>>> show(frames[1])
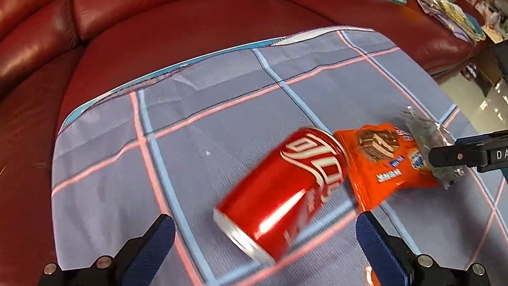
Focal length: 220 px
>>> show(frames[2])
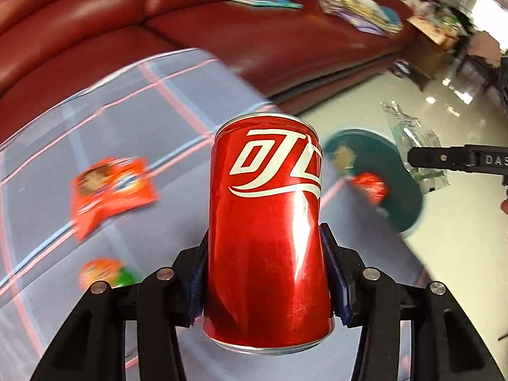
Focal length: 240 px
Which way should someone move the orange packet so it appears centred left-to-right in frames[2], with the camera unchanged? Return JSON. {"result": "right"}
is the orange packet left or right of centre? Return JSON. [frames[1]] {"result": "right"}
